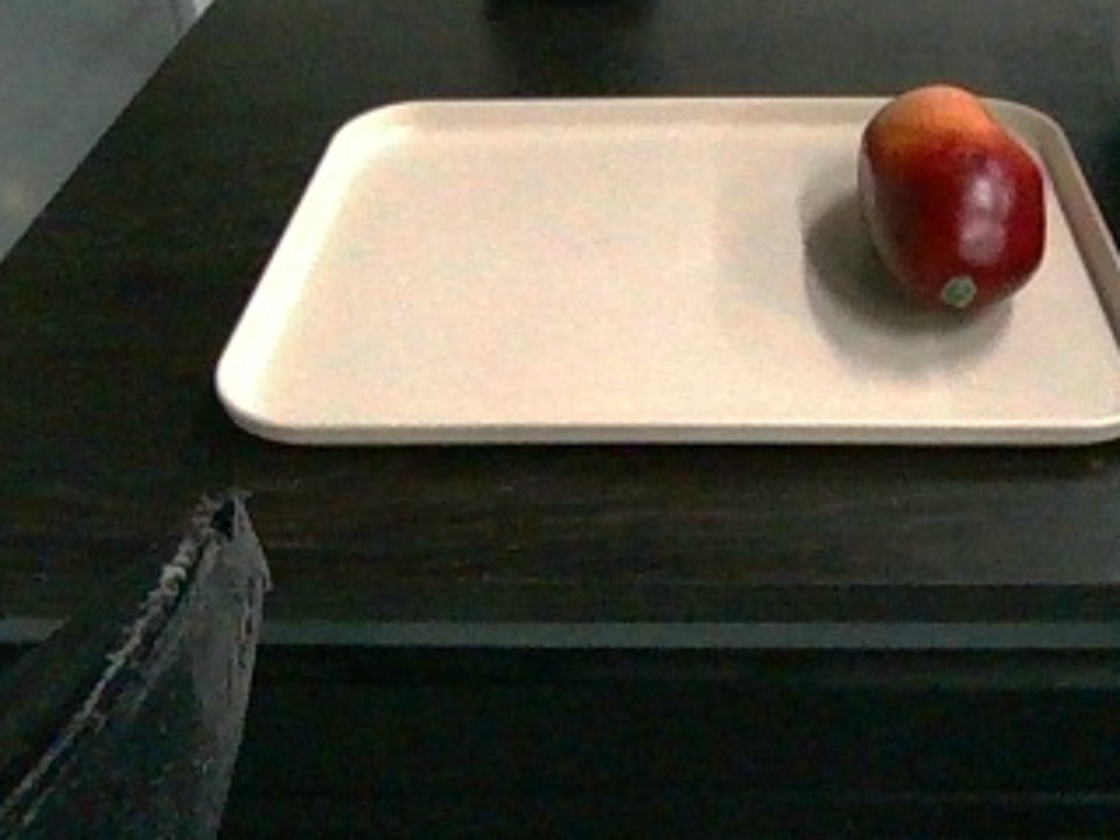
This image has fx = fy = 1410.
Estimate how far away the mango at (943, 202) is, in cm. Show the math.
Actual size: about 6.5 cm
Endpoints: (876, 247), (1028, 146)
Size in the image = sqrt((1028 - 876)^2 + (247 - 146)^2) = 182 px
Distance = focal length * actual size / size in the image = 1410 * 6.5 / 182 = 50.4 cm
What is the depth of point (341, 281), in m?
0.515
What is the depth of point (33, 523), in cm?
41.2
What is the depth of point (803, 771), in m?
0.412
